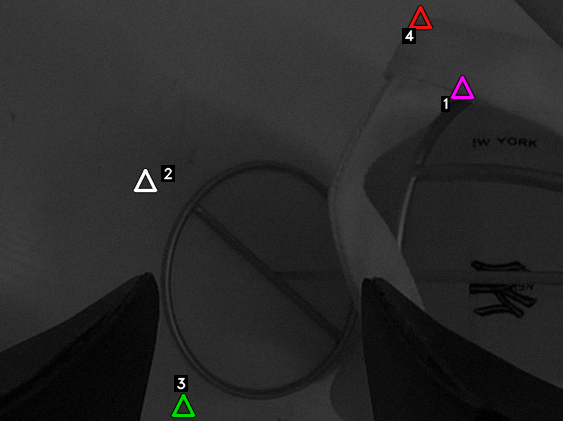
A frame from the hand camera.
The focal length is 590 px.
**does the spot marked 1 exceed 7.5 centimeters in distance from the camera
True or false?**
true

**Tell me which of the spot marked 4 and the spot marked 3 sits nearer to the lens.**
the spot marked 3

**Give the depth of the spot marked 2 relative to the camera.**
31.8 centimeters

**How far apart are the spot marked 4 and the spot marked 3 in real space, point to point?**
33.6 centimeters

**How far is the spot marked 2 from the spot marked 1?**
20.5 centimeters

